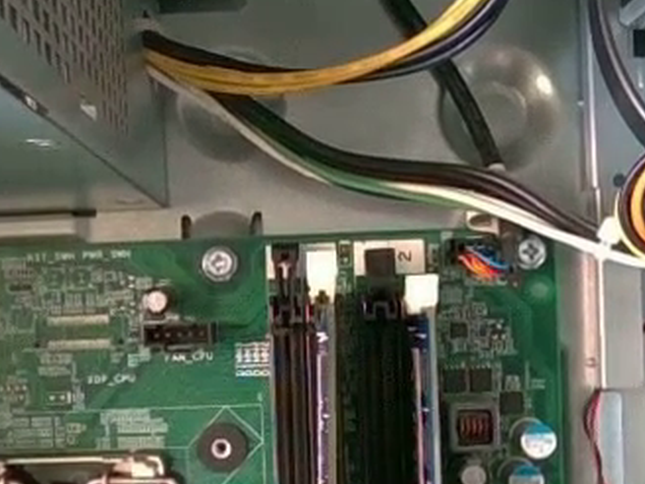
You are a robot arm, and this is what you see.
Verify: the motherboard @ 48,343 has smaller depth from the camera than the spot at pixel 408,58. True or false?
false
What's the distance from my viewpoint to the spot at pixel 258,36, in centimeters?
20
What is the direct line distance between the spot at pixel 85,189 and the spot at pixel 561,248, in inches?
4
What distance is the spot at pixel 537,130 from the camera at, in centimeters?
20
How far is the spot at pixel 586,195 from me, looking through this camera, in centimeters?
20
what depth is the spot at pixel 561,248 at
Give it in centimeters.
19
